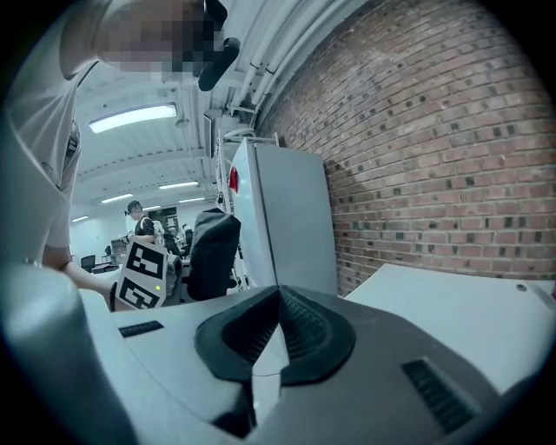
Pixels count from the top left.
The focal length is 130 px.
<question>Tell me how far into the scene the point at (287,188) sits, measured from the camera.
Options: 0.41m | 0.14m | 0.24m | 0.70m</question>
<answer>0.70m</answer>
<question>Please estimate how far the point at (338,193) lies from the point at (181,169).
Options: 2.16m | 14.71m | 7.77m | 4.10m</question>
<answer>4.10m</answer>
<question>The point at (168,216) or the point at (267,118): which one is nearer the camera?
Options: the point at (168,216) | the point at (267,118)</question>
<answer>the point at (267,118)</answer>
